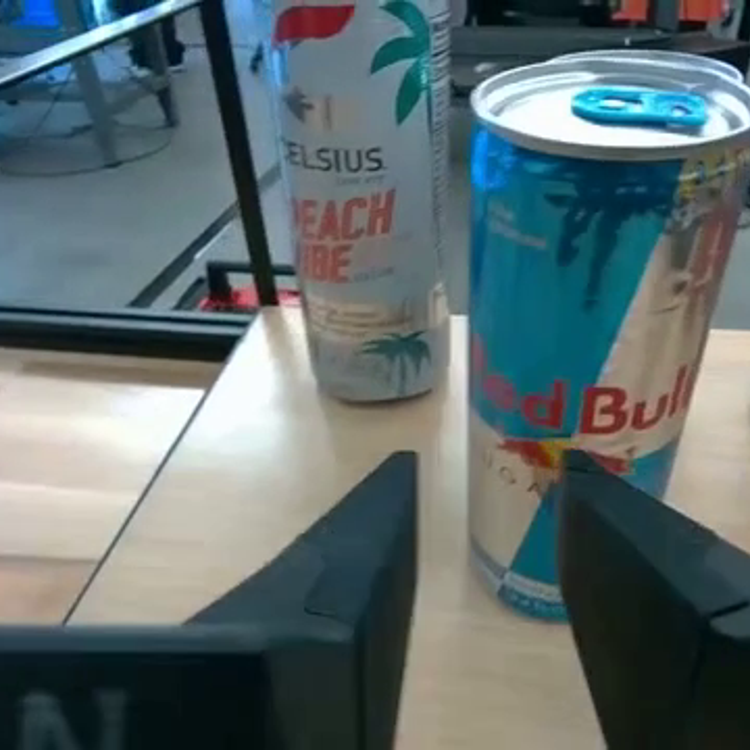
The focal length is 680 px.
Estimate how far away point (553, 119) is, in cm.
11.6
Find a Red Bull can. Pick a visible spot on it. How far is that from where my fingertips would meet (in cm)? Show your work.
Where the fingertips would meet: pixel (499, 486), depth ~ 10.9 cm
Red Bull can: pixel (603, 336), depth ~ 12.8 cm
Ahead = object depth - fingertip depth = 12.8 - 10.9 = 1.9 cm
Right of the fingertips ~ 2.2 cm
Down from the fingertips ~ -2.5 cm
Straight-line distance = sqrt(ahead**2 + right**2 + down**2) = sqrt(1.9**2 + 2.2**2 + (-2.5)**2) = 3.8 cm
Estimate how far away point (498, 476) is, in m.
0.163
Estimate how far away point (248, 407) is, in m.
0.268
